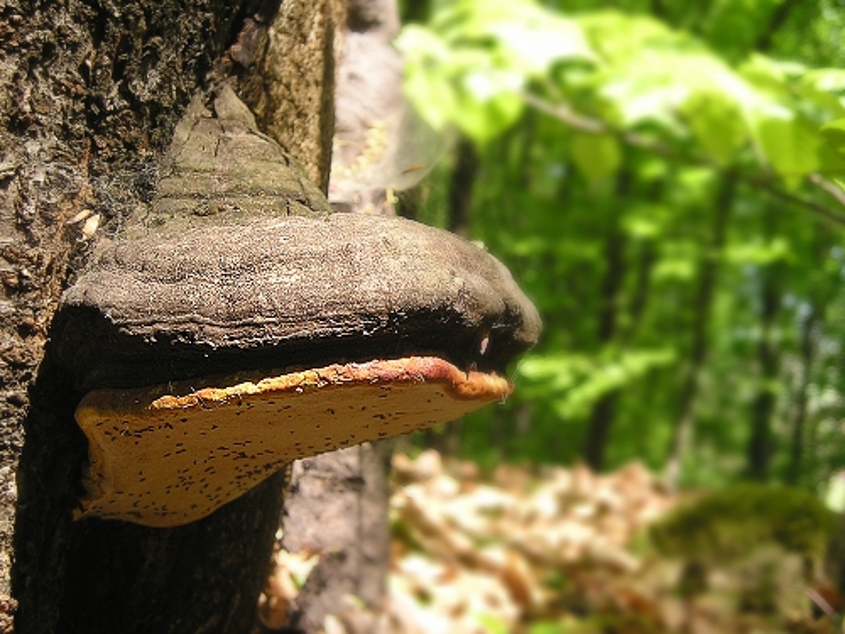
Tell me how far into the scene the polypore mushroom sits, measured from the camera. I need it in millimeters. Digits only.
411

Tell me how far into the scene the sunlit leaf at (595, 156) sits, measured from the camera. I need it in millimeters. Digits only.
1008

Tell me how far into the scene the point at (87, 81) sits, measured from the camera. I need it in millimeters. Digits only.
452

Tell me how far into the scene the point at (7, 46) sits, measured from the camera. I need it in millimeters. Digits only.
441

